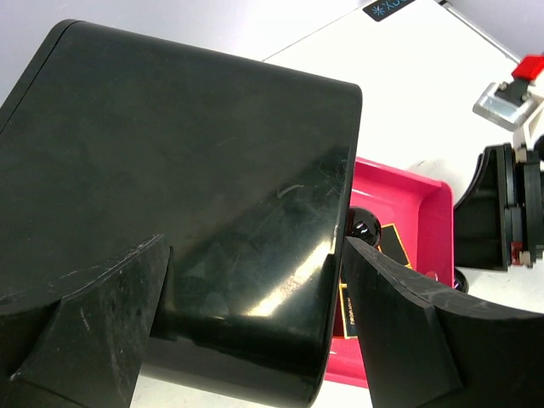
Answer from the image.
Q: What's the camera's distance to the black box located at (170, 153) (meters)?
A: 0.173 meters
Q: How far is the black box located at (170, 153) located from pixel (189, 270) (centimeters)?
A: 6.2 centimeters
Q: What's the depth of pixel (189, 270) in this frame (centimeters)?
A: 15.3 centimeters
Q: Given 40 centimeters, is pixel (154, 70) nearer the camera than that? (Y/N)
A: Y
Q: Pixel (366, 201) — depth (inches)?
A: 11.8 inches
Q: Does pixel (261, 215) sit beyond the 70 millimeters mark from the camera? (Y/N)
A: Y
